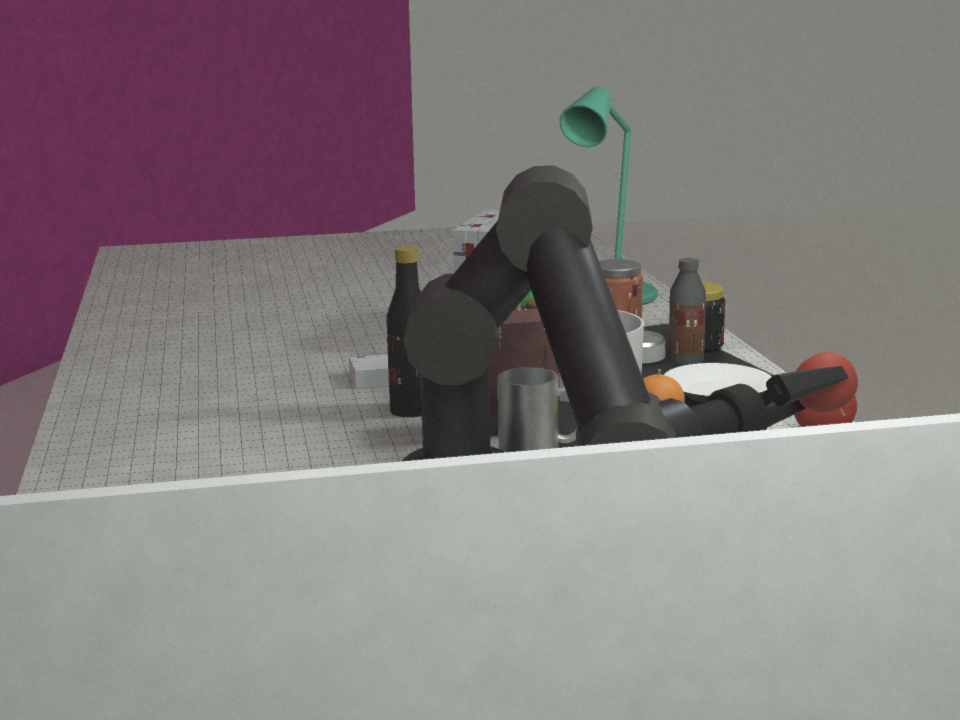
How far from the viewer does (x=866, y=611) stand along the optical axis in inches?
50.21

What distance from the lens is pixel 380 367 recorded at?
200.3cm

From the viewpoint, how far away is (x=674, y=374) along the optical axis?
198.0 centimetres

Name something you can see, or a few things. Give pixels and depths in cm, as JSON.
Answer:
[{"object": "mug", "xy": [529, 410], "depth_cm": 166.1}, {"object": "plate", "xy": [716, 378], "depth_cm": 199.4}]

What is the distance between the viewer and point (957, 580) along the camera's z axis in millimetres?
1285

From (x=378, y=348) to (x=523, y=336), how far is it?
490 mm

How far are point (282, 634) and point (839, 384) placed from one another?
71.4cm

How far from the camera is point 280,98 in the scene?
5718 mm

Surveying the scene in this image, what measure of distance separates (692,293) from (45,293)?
297.8cm

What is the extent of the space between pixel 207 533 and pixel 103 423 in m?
0.804

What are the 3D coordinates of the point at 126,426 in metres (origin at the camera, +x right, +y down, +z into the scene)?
(-0.483, 0.091, 1.860)

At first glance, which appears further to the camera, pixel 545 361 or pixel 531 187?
pixel 545 361

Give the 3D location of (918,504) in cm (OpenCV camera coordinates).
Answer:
(40.4, 13.3, 125.3)

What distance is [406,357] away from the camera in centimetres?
185.1

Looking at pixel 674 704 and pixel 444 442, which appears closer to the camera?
pixel 674 704

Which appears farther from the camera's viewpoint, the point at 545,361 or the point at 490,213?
the point at 490,213

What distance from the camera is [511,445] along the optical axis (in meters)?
1.681

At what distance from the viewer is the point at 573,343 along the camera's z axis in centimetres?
141.5
